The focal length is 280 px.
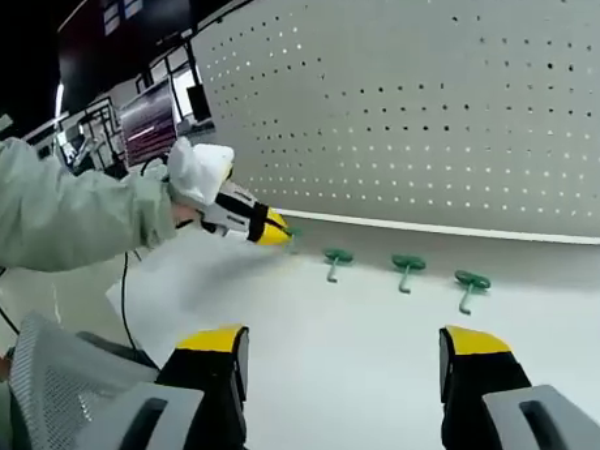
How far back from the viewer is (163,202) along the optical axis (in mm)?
309

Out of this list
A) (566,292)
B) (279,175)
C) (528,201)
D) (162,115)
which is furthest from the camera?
(162,115)

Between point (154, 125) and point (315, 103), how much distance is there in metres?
0.60

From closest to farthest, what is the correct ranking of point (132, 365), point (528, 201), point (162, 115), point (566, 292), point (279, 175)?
point (566, 292), point (528, 201), point (132, 365), point (279, 175), point (162, 115)

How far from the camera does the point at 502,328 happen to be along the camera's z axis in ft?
0.67

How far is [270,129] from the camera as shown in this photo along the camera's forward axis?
428 mm

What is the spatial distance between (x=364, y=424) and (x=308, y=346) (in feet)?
0.35

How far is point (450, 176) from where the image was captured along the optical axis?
0.996 feet

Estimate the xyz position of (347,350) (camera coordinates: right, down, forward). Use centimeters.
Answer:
(4.4, 12.7, 25.4)

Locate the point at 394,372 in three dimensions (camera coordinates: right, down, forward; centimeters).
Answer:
(8.1, 13.8, 21.7)

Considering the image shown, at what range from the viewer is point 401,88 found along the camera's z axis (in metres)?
0.28

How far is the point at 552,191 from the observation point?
22.6cm

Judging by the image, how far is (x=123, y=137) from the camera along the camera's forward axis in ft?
2.68

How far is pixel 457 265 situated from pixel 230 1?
15.931 ft

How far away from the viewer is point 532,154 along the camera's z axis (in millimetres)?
222

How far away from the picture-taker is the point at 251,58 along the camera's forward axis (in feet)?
1.20

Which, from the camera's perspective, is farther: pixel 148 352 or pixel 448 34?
pixel 148 352

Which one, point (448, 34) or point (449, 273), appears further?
point (449, 273)

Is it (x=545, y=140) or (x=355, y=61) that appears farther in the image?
(x=355, y=61)

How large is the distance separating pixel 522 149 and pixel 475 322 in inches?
7.89

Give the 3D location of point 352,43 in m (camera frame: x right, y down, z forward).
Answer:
(0.057, -0.216, 0.274)

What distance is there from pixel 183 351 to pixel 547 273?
1.167 ft

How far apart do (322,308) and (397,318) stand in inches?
3.42
